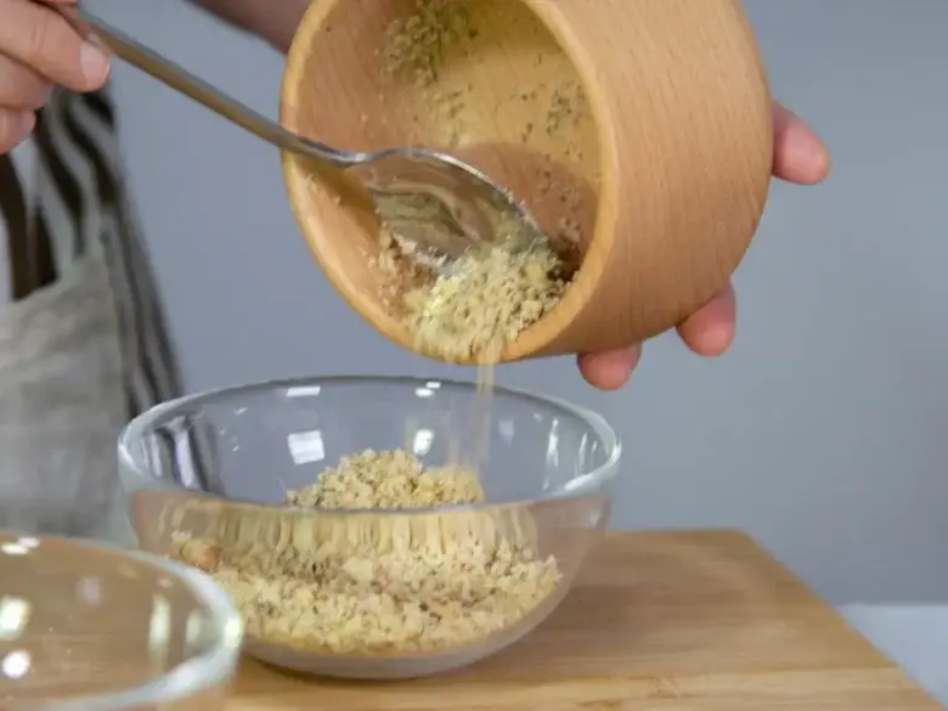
Operator: Using depth, how far is the spot at pixel (834, 359) from the metal spoon at (374, 169)? In centimeters, please. Answer in a sentence.
Robot: The segment joining the spot at pixel (834, 359) and the metal spoon at (374, 169) has a length of 40.5 cm.
Operator: Please give distance of the spoon handle at (207, 94) from the glass bowl rim at (566, 491). In centimeters, please. Answer in a sentence.
Robot: The Euclidean distance from the spoon handle at (207, 94) to the glass bowl rim at (566, 491) measures 16.8 cm.
Operator: what depth is the spot at pixel (504, 416) at
In centimeters, please. Answer in a sentence.
Robot: In this image, the depth of the spot at pixel (504, 416) is roughly 83.2 cm.
Operator: Tell me the distance between the spot at pixel (161, 579) and the spot at pixel (504, 416). In centimeters, please. Answer in a sentence.
Robot: The actual distance between the spot at pixel (161, 579) and the spot at pixel (504, 416) is close to 24.1 cm.
Operator: Of the metal spoon and the spot at pixel (161, 579), which has the smaller depth? Answer in a sentence.
Robot: The nearer to the camera, of the metal spoon and the spot at pixel (161, 579), is the spot at pixel (161, 579).
